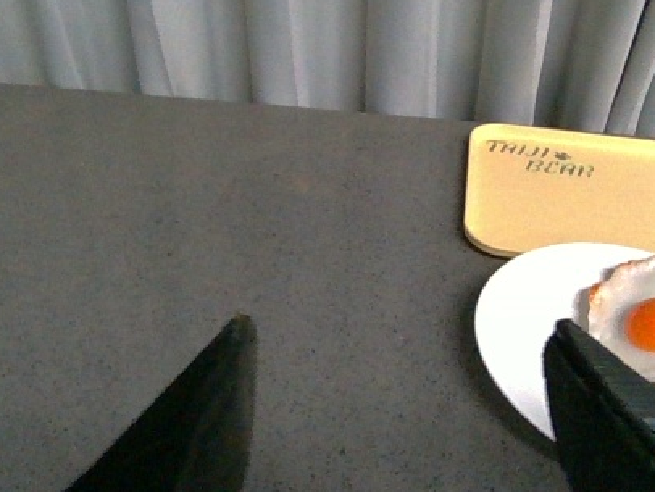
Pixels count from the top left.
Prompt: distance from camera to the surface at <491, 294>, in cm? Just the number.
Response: 43.8

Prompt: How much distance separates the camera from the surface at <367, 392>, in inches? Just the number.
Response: 15.8

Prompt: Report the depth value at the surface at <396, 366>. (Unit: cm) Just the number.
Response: 42.1

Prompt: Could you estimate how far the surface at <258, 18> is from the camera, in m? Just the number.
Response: 0.669

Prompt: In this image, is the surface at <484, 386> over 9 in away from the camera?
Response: yes

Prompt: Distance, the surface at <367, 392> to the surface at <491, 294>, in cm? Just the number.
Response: 11.0

